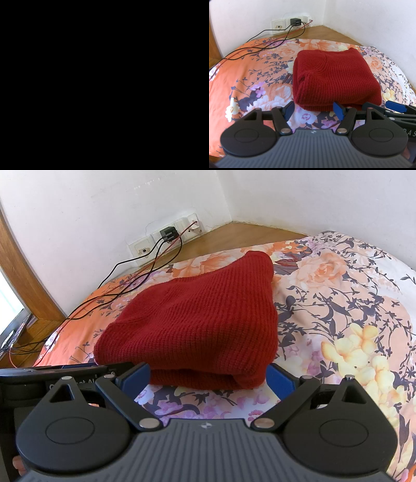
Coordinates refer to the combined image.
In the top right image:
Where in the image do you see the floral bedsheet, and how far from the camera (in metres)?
(252,77), 0.282 metres

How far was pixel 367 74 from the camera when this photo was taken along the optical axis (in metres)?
0.205

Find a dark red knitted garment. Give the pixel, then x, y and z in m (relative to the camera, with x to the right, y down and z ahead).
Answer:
(333,79), at (0.040, -0.002, 0.192)

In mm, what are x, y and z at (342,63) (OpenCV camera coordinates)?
(74, -42, 237)

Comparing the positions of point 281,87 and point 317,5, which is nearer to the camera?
point 281,87

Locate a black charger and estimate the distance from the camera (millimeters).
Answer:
[295, 22], 475 millimeters

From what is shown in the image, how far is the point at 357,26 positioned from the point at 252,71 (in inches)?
24.97

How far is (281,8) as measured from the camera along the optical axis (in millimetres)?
418

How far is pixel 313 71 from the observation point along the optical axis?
0.199 m

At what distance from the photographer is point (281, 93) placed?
255 mm

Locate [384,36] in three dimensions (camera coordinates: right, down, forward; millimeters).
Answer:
(408, -250, 404)

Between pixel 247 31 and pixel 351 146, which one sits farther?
pixel 247 31

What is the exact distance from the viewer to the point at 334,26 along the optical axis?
0.645 metres

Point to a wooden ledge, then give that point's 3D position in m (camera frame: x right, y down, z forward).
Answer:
(325, 32), at (0.083, -0.329, 0.606)

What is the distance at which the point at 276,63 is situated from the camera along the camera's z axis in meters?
0.344

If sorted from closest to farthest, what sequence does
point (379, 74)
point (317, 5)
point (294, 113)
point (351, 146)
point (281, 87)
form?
point (351, 146) < point (294, 113) < point (281, 87) < point (379, 74) < point (317, 5)

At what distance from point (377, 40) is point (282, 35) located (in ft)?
1.902

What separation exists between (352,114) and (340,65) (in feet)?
0.554

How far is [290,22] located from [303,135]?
62.9 centimetres

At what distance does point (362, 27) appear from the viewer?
1.590 feet

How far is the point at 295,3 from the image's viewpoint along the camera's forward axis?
444mm
